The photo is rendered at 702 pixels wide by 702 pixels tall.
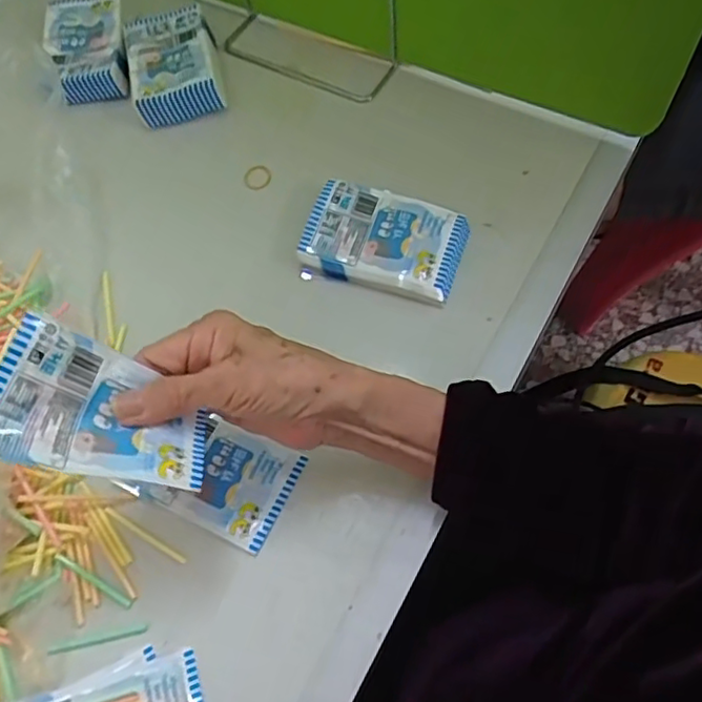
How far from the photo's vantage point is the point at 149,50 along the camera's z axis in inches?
21.17

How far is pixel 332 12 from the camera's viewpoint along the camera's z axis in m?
0.542

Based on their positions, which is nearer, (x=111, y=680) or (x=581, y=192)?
(x=111, y=680)

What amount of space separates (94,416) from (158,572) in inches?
4.49

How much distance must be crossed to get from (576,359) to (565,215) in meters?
0.550

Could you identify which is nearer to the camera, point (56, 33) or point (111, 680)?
point (111, 680)

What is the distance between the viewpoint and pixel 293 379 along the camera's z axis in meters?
0.325

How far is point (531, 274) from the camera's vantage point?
45.8cm

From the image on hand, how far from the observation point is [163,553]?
0.382 m

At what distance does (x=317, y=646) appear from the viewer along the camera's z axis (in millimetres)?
359

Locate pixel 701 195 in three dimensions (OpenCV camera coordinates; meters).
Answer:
(0.349, -0.154, 0.647)

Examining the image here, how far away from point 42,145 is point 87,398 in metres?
0.230

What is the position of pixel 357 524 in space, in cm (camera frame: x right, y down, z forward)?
(0.4, 10.2, 38.2)

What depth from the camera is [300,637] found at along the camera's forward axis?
361 millimetres

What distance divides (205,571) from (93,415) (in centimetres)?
12.1

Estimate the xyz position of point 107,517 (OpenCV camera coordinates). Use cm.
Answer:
(-14.5, 9.9, 39.0)

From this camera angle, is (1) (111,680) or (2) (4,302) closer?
(1) (111,680)

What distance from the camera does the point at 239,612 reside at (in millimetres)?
367

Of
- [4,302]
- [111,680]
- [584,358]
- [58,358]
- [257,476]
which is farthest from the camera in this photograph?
[584,358]

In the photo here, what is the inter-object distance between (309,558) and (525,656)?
13.1cm

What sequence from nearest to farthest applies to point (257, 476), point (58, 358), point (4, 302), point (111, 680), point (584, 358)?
1. point (58, 358)
2. point (111, 680)
3. point (257, 476)
4. point (4, 302)
5. point (584, 358)

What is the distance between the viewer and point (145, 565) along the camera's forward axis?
0.380 metres

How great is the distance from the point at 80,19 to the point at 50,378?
15.83 inches
